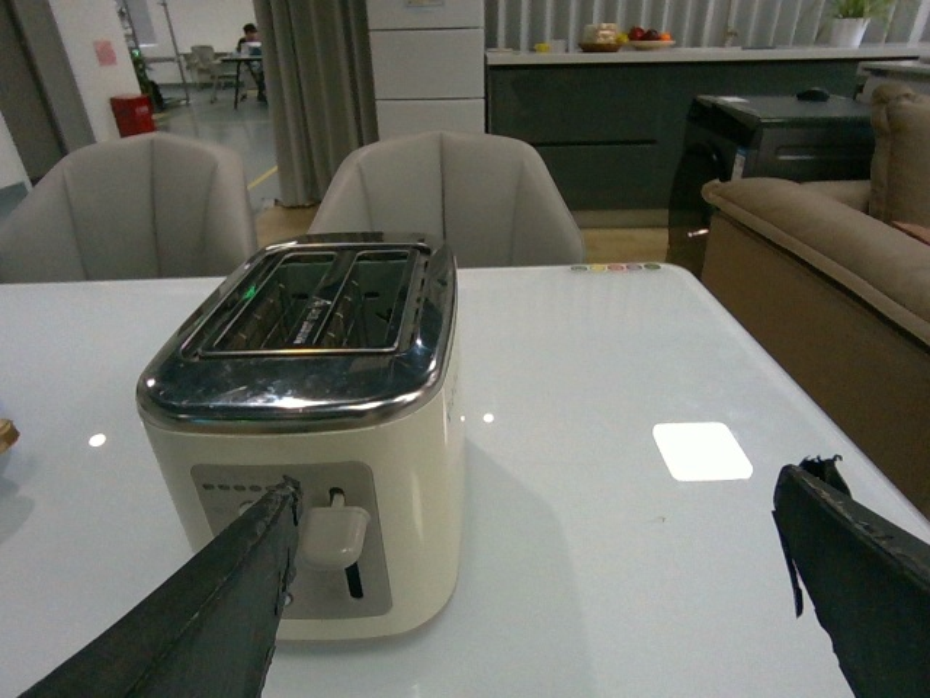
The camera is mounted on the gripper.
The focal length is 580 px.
> How much reach is still needed along the approach axis to get level with the toaster at (311, 374)? Roughly is fine.
Something like 15cm.
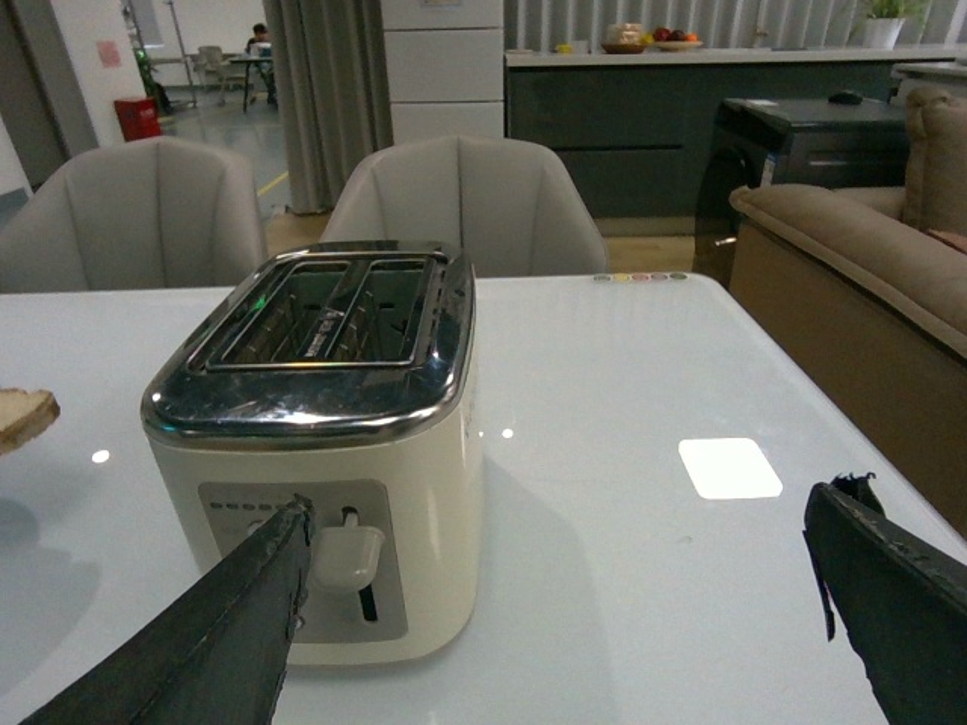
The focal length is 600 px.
> How much reach is still needed along the approach axis to get level with the toaster at (324, 385)? Roughly is fine.
Something like 15cm.
